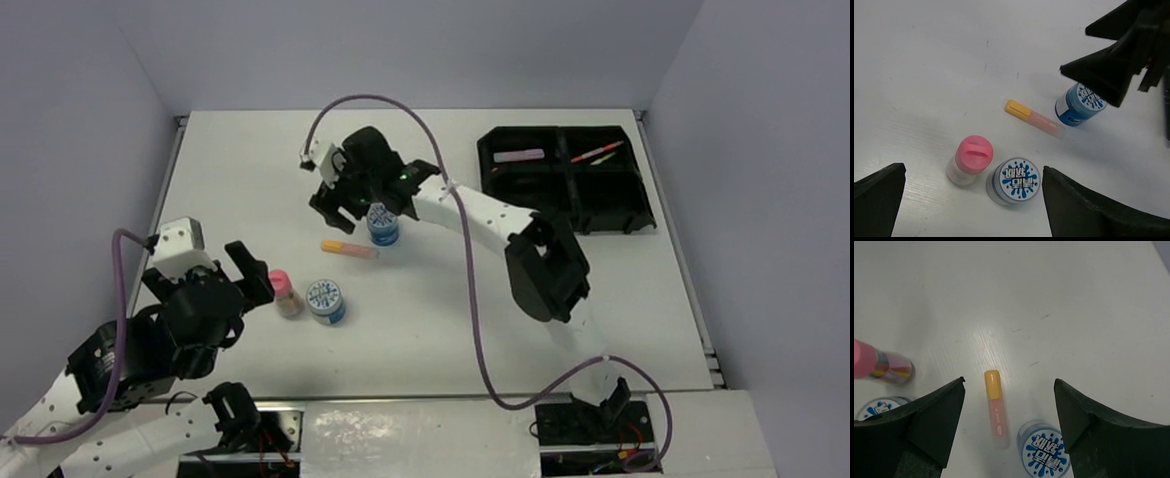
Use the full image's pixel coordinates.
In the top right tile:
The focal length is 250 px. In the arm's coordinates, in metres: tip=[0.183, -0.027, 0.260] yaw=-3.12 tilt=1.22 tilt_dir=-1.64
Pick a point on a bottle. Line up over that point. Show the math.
Bottle: at (969, 159)
Going straight down, the gripper lands at: (938, 205)
Offset right in the image ≈ 0.024 m
Offset up in the image ≈ 0.041 m
Image right, in the arm's axes = (cos(yaw), sin(yaw)) = (cos(-3.12), sin(-3.12)) = (-1.000, -0.022)
Image up, in the arm's axes = (-sin(yaw), cos(yaw)) = (0.022, -1.000)
Move = offset right * image right + offset up * image up = 0.024 * (-1.000, -0.022) + 0.041 * (0.022, -1.000) = (-0.023, -0.042) m
Goal = tip + move = (0.183, -0.027) + (-0.023, -0.042) = (0.160, -0.069) m
Distance to move = sqrt((-0.023)^2 + (-0.042)^2) = 0.048 m
Lined up before moving (within 0.02 m)? 0.048 >= 0.02, so no
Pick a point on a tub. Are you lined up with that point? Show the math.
Tub: at (1015, 179)
Going straight down, the gripper lands at: (938, 205)
Offset right in the image ≈ 0.098 m
Offset up in the image ≈ 0.032 m
Image right, in the arm's axes = (cos(yaw), sin(yaw)) = (cos(-3.12), sin(-3.12)) = (-1.000, -0.022)
Image up, in the arm's axes = (-sin(yaw), cos(yaw)) = (0.022, -1.000)
Move = offset right * image right + offset up * image up = 0.098 * (-1.000, -0.022) + 0.032 * (0.022, -1.000) = (-0.097, -0.034) m
Goal = tip + move = (0.183, -0.027) + (-0.097, -0.034) = (0.086, -0.061) m
Distance to move = sqrt((-0.097)^2 + (-0.034)^2) = 0.103 m
Lined up (within 0.02 m)? 0.103 >= 0.02, so no
